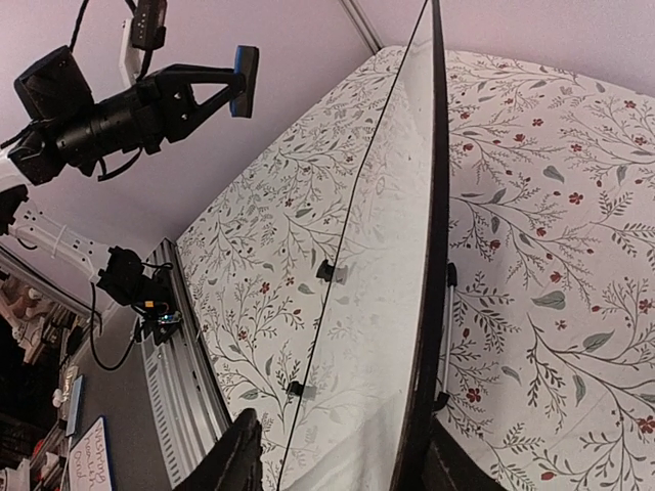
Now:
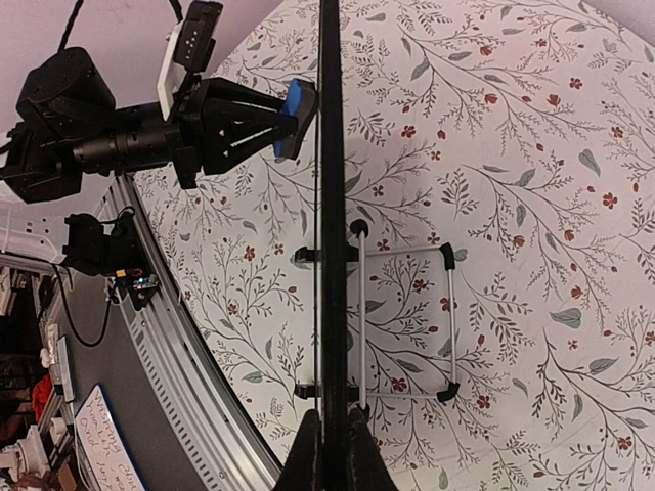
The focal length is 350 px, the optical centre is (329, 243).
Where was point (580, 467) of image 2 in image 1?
[598, 462]
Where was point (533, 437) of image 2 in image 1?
[534, 429]
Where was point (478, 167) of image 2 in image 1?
[457, 196]
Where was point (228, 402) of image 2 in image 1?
[221, 422]
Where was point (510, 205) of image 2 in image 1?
[485, 218]
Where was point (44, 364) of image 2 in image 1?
[55, 403]
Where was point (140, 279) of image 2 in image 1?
[165, 316]
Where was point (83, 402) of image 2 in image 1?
[82, 435]
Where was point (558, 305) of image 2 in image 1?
[539, 291]
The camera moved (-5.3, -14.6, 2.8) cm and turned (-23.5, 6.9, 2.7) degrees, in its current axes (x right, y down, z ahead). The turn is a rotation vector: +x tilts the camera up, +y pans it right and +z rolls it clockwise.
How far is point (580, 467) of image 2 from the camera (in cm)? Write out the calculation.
Same point in image 1: (598, 462)
Lens distortion: too large to triangulate
Estimated depth ≈ 22.9 cm
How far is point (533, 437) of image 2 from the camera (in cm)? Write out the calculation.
Same point in image 1: (534, 429)
Lens distortion: too large to triangulate
Estimated depth ≈ 26.0 cm
